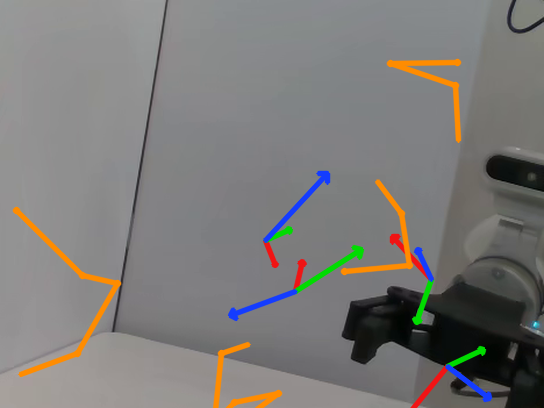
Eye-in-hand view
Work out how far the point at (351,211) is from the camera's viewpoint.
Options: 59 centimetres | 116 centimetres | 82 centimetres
82 centimetres
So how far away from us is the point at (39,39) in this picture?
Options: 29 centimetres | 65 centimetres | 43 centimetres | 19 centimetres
65 centimetres
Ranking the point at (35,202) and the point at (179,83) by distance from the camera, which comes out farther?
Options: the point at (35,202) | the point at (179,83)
the point at (179,83)
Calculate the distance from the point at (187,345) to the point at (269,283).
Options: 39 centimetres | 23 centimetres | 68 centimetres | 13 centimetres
13 centimetres
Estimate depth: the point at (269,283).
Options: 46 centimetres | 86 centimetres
86 centimetres
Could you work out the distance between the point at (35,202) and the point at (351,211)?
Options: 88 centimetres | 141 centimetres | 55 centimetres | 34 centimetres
34 centimetres
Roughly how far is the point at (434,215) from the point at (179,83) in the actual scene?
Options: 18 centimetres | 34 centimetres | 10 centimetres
34 centimetres
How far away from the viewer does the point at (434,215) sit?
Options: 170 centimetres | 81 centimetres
81 centimetres
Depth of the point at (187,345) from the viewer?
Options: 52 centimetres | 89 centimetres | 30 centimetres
89 centimetres
